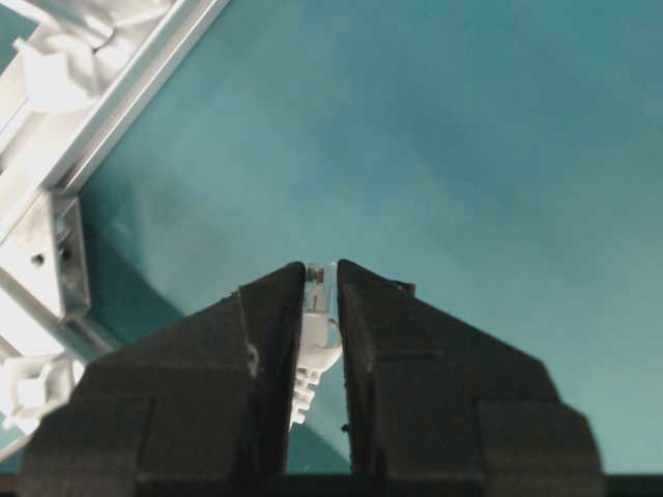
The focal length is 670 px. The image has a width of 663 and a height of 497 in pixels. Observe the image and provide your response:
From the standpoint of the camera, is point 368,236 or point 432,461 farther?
point 368,236

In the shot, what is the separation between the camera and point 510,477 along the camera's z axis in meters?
0.068

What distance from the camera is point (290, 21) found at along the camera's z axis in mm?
218

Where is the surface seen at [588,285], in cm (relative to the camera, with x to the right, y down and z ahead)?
(8.2, 0.9, 21.2)

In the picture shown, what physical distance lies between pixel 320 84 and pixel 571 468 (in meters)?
0.170

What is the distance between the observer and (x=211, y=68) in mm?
221

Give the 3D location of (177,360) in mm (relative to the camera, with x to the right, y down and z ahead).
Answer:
(-19, 13, 84)

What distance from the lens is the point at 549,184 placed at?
21.2 centimetres

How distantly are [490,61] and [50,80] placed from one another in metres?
0.132

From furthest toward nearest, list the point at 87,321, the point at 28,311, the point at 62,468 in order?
the point at 87,321 > the point at 28,311 > the point at 62,468

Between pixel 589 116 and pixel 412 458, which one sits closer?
pixel 412 458

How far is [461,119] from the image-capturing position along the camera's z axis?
0.214 m

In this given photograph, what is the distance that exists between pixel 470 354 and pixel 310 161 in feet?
0.462

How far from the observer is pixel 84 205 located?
22.9 cm

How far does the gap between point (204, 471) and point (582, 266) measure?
173 mm

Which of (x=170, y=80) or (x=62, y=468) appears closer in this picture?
(x=62, y=468)

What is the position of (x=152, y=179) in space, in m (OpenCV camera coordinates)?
(-0.058, -0.026, 0.226)

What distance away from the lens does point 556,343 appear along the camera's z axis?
0.701ft

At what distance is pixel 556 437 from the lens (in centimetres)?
7.2

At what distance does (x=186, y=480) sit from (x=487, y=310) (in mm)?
163

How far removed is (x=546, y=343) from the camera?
0.214m

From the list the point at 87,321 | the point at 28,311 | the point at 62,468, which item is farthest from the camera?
the point at 87,321

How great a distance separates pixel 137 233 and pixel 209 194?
2.8 centimetres
